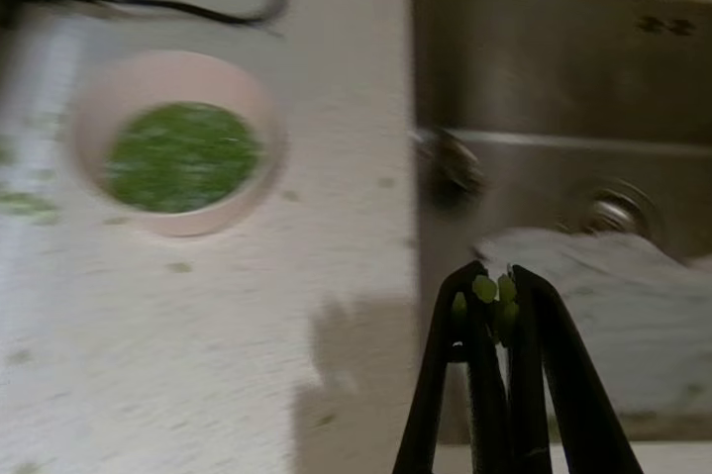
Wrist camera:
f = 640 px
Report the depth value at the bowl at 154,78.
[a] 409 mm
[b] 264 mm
a

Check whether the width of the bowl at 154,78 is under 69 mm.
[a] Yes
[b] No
b

